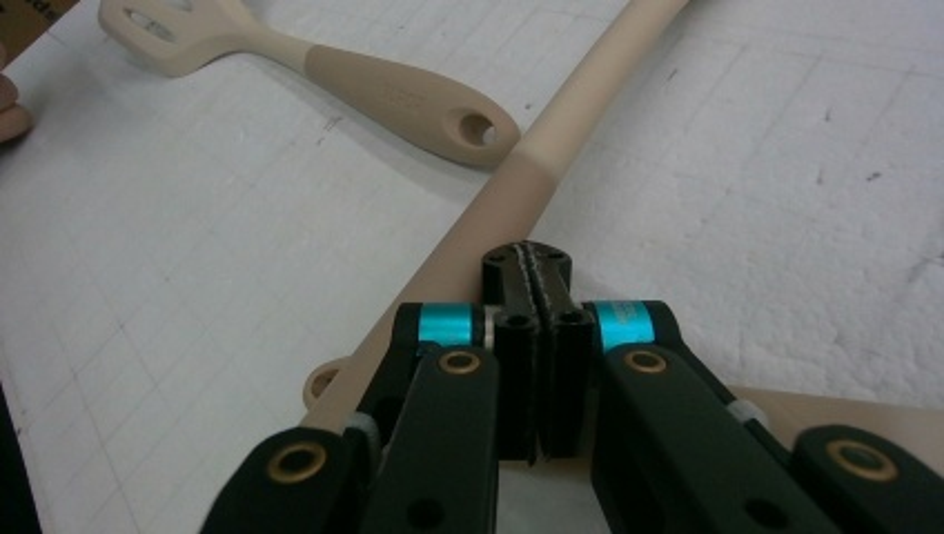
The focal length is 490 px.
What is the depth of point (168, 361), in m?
0.166
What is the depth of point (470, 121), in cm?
14.7
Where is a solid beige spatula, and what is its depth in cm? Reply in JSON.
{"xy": [179, 32], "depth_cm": 26.6}
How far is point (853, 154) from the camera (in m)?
0.114
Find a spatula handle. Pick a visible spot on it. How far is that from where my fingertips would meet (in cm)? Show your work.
Where the fingertips would meet: pixel (510, 294), depth ≈ 11.2 cm
Spatula handle: pixel (421, 105), depth ≈ 15.3 cm
Forward = object depth − fingertip depth = 15.3 − 11.2 = 4.1 cm
Right of the fingertips ≈ -2.5 cm
Down from the fingertips ≈ -5.7 cm
Total distance = √(forward² + right² + down²) = √(4.1² + (-2.5)² + (-5.7)²) = 7.5 cm
